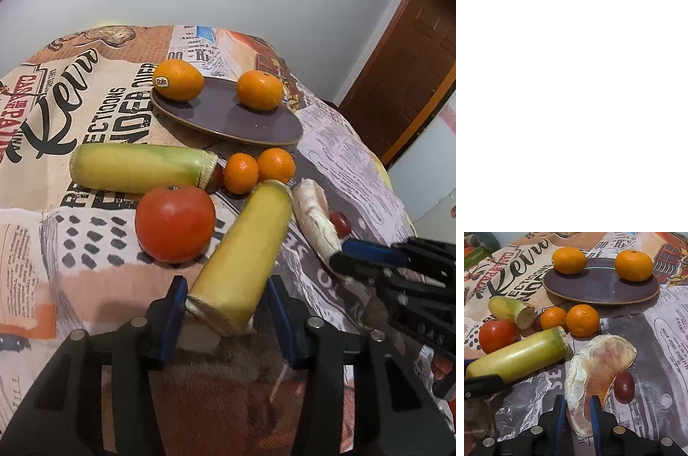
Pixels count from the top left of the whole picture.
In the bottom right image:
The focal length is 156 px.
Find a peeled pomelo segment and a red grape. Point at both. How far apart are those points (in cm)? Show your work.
Peeled pomelo segment: pixel (598, 369), depth ≈ 12.5 cm
Red grape: pixel (624, 387), depth ≈ 13.2 cm
Gap across the image ≈ 3.0 cm
Depth gap = 13.2 − 12.5 = 0.7 cm
Straight-line distance = √(gap across the image² + depth gap²) = √(3.0² + 0.7²) = 3.1 cm
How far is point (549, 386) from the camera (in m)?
0.147
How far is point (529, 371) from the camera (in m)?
0.149
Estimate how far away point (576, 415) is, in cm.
10.8
